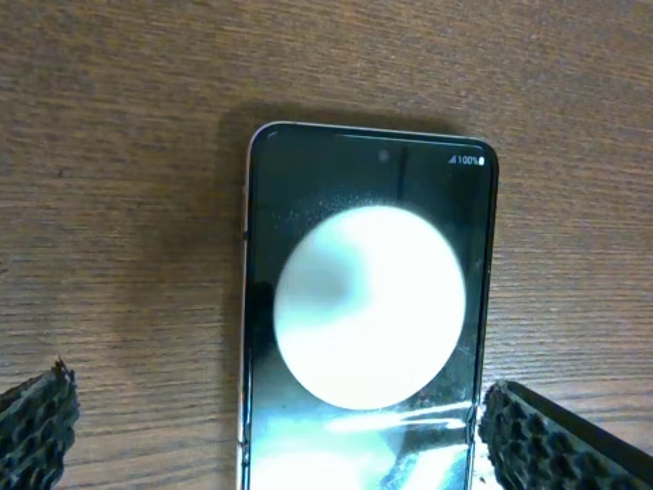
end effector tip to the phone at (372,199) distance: 56 millimetres
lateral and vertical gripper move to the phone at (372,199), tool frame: 23 millimetres right, then 32 millimetres up
